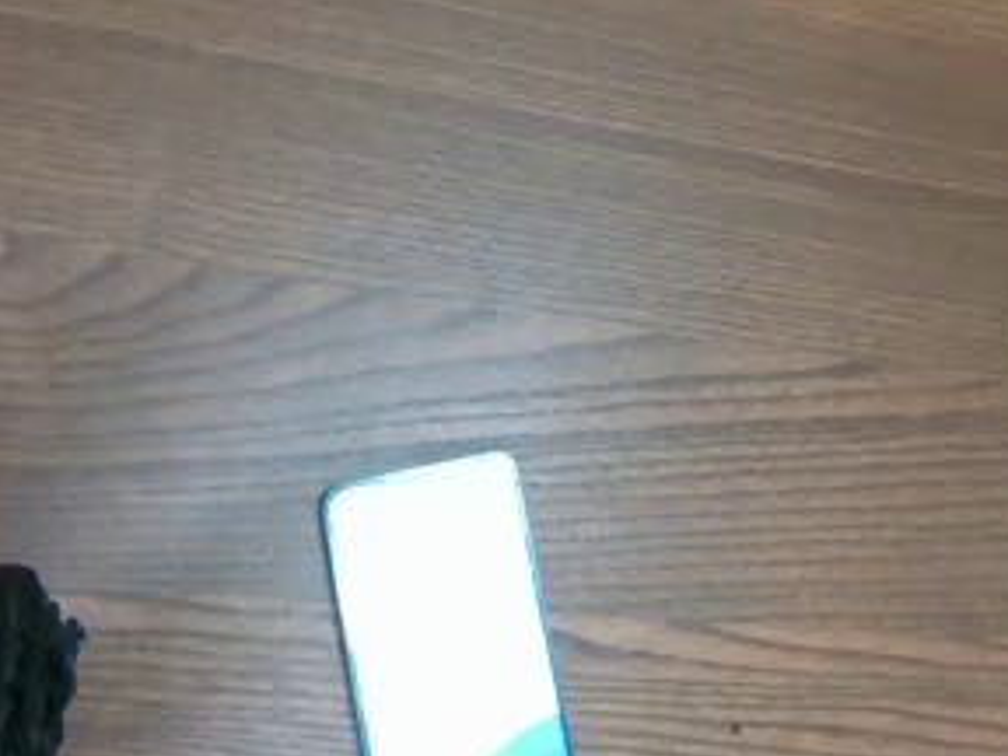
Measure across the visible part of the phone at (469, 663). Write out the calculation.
Physical size ≈ 7.2 cm
Edge pixels: (356, 685), (548, 649)
Size in the image = √((548 - 356)² + (685 - 649)²) = 195 px
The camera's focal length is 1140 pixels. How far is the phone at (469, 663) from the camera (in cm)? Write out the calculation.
Distance = focal length × physical size / size in the image = 1140 × 7.2 / 195 = 42.1 cm
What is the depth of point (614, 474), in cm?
47.5
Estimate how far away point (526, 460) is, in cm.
46.2
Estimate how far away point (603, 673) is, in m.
0.45
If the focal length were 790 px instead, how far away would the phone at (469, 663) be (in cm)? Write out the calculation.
Distance = focal length × physical size / size in the image = 790 × 7.2 / 195 = 29.2 cm
